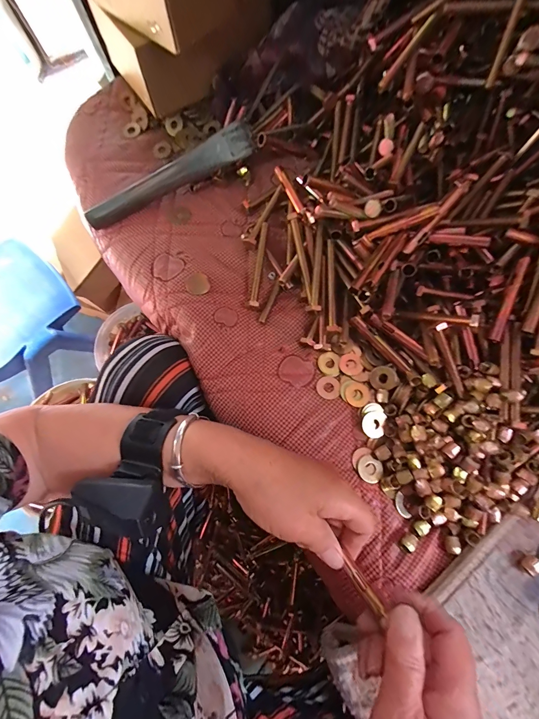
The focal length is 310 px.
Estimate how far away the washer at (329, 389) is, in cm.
31.2
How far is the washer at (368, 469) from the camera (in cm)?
28.9
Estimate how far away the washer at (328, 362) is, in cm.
32.2
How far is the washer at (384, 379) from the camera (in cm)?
31.1
